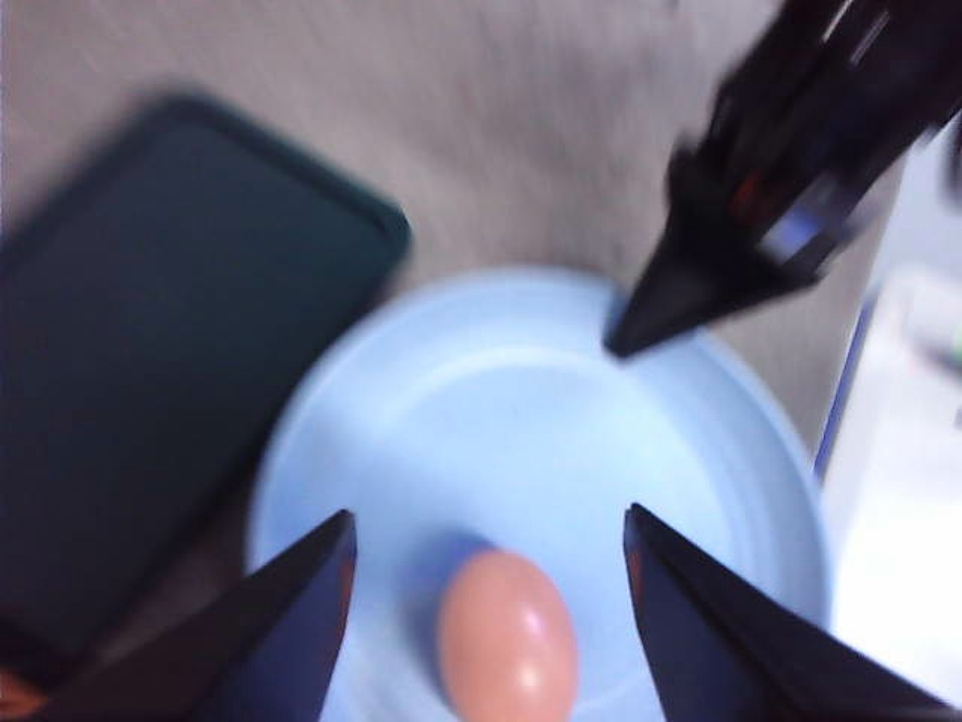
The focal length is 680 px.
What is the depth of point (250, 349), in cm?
32.3
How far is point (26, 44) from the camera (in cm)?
39.4
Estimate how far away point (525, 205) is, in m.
0.39
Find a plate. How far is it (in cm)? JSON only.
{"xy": [472, 420], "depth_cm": 31.3}
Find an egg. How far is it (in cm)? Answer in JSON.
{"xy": [505, 630], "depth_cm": 23.1}
